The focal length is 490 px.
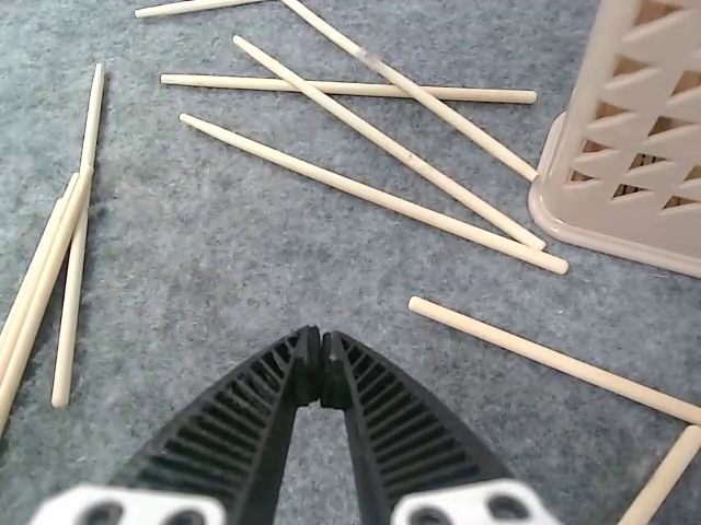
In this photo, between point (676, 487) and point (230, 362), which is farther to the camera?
point (230, 362)

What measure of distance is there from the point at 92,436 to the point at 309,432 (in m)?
0.080

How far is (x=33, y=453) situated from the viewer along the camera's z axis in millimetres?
179

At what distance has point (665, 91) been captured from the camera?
0.421ft

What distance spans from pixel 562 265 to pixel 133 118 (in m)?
0.222

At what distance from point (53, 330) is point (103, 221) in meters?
0.054

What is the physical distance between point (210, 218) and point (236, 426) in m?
0.145

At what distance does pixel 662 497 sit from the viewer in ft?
0.484

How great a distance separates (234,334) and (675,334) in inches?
6.30

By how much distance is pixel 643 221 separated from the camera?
0.566ft

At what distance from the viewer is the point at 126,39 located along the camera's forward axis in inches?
11.53

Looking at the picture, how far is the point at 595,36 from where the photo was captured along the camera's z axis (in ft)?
0.433

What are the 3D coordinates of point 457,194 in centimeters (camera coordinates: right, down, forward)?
(4.1, -2.9, 21.0)

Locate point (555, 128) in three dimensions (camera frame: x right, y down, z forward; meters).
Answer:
(0.086, -0.060, 0.220)

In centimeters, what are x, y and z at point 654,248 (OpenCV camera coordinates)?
(10.8, -0.5, 18.2)

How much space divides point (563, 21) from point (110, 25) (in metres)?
0.262

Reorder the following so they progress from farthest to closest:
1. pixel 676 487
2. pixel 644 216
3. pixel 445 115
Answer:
pixel 445 115 → pixel 644 216 → pixel 676 487

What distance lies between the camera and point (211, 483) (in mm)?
79

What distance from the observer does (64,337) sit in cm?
19.7

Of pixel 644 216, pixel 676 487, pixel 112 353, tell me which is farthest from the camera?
pixel 112 353

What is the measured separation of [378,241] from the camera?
0.206 m

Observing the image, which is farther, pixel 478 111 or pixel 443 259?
pixel 478 111
